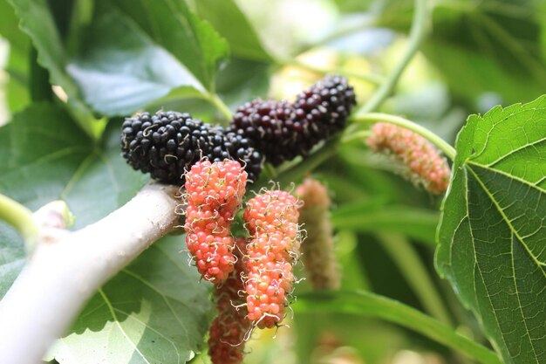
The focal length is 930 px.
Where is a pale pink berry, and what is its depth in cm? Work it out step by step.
Pixel: (412, 155)
Opposite edges: (372, 126), (448, 183)
Apparent span = sqrt((448 - 372)^2 + (183 - 126)^2) = 95 px
Actual span ≈ 2.1 cm
Depth = focal length * actual span / apparent span = 930 * 2.1 / 95 = 20.6 cm
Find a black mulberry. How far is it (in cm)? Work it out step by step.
Pixel: (180, 146)
Opposite edges: (121, 139), (261, 154)
Apparent span = sqrt((261 - 121)^2 + (154 - 139)^2) = 141 px
Actual span ≈ 2.9 cm
Depth = focal length * actual span / apparent span = 930 * 2.9 / 141 = 19.1 cm
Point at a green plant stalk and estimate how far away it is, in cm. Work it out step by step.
Pixel: (409, 127)
Opposite edges: (357, 115), (454, 148)
Apparent span = sqrt((454 - 357)^2 + (148 - 115)^2) = 102 px
Actual span ≈ 2.3 cm
Depth = focal length * actual span / apparent span = 930 * 2.3 / 102 = 21.0 cm
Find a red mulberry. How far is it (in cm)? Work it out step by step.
Pixel: (269, 255)
Opposite edges: (264, 326), (275, 190)
Apparent span = sqrt((275 - 264)^2 + (326 - 190)^2) = 136 px
Actual span ≈ 2.6 cm
Depth = focal length * actual span / apparent span = 930 * 2.6 / 136 = 17.8 cm
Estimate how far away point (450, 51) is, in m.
0.322
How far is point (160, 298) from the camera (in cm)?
19.9
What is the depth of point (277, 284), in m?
0.172
